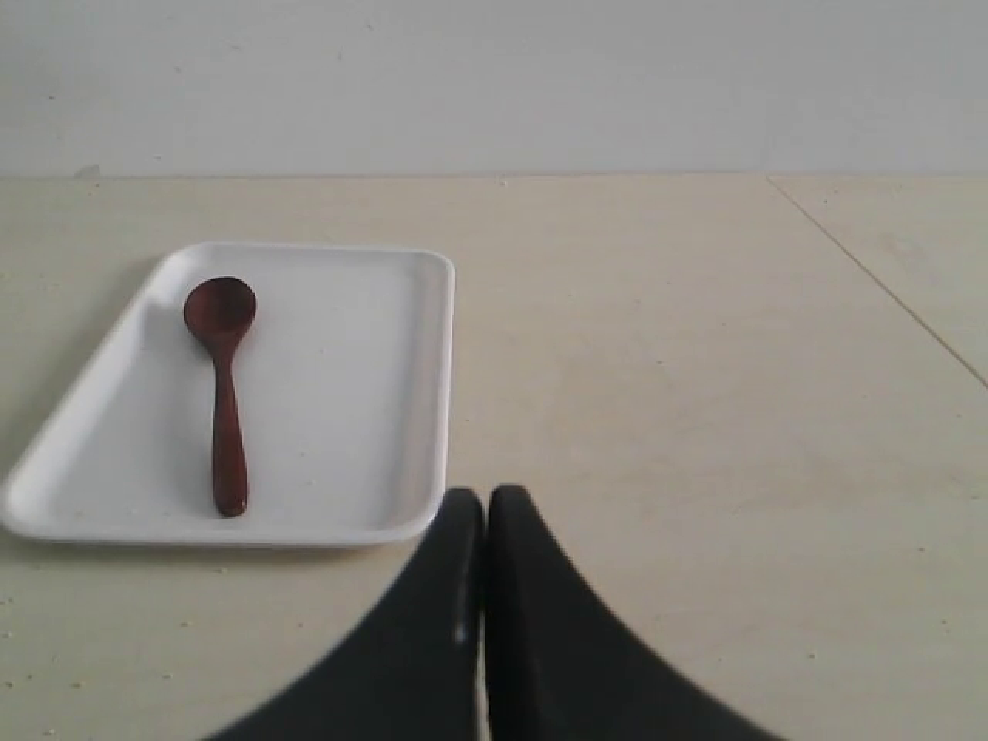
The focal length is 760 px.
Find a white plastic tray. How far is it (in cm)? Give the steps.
Pixel: (341, 366)
Edges: (71, 390), (448, 401)
Size in pixels = sqrt((448 - 71)^2 + (401 - 390)^2) = 377 px
True size: about 19.6 cm
Depth = focal length * true size / size in pixels = 760 * 19.6 / 377 = 39.5 cm
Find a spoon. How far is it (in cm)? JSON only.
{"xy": [221, 304], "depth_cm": 46.1}
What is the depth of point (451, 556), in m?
0.09
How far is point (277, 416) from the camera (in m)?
0.40
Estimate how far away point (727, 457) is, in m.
0.39
